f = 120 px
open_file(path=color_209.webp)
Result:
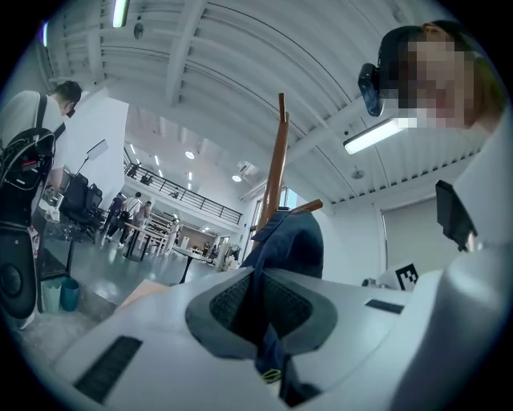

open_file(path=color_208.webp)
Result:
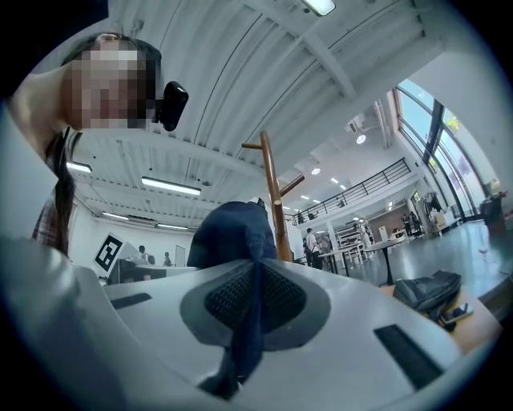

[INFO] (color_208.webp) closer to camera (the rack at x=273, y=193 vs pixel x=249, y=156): The rack at x=273, y=193
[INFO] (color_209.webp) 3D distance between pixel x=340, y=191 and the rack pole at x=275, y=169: 2.86 meters
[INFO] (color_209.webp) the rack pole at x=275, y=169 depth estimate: 0.24 meters
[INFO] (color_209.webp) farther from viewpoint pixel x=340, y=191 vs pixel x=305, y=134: Pixel x=340, y=191
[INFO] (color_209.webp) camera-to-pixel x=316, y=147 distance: 1.63 meters
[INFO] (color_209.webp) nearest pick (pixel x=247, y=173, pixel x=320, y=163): Pixel x=320, y=163
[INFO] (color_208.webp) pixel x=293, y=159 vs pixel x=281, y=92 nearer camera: Pixel x=281, y=92
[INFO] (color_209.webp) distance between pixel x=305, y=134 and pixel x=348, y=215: 2.23 meters
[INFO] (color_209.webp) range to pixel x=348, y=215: 2.51 meters
